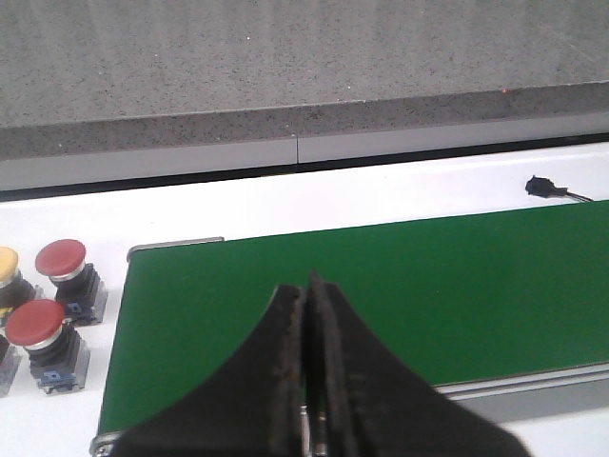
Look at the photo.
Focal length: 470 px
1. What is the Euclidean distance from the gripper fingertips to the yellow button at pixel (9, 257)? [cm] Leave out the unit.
35.5
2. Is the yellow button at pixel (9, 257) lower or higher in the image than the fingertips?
higher
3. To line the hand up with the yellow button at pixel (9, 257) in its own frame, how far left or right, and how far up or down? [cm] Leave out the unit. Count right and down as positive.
[-23.3, 9.8]
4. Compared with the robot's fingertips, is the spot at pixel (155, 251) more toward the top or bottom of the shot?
top
